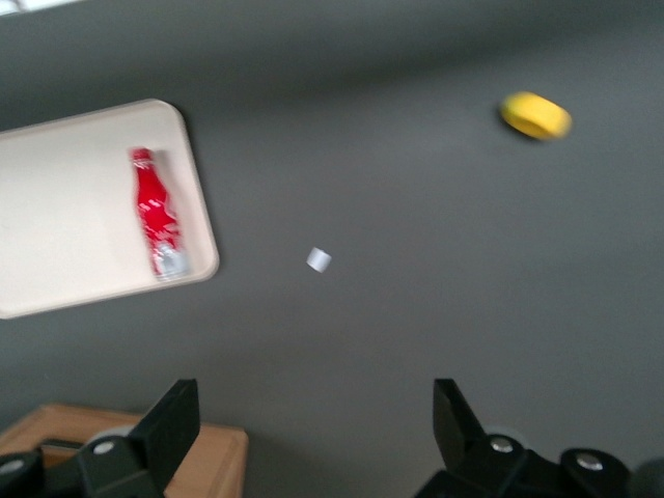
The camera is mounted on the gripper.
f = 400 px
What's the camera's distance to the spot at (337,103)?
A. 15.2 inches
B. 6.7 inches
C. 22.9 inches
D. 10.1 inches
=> C
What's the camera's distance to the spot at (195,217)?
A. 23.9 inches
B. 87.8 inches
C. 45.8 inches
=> A
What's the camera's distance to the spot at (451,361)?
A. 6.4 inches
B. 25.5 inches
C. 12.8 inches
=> B
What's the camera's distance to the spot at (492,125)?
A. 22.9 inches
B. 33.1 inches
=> A
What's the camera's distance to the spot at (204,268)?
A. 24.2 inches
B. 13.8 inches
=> A
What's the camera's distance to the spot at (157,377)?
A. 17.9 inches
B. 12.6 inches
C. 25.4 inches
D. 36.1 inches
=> C
